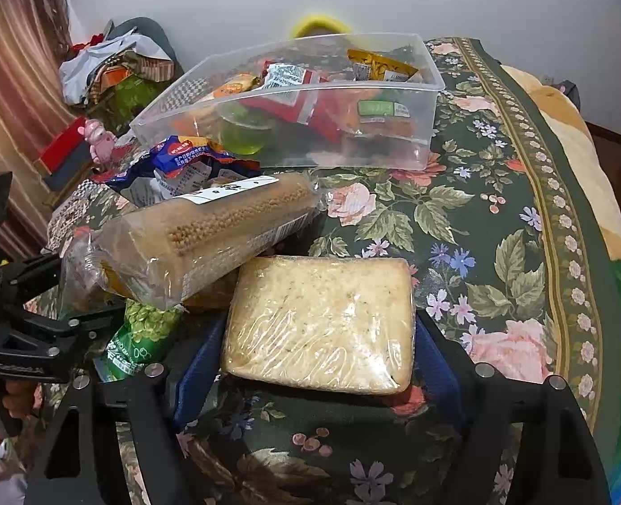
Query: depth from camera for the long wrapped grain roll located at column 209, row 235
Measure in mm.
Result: Around 94 mm.
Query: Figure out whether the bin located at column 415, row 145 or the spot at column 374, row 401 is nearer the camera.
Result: The spot at column 374, row 401 is closer.
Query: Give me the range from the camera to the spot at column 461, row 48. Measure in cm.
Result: The depth is 36.3 cm.
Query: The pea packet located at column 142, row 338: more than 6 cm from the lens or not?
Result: yes
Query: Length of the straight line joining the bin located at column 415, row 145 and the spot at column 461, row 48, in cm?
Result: Around 42.9 cm.
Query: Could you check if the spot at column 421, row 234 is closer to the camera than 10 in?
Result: yes
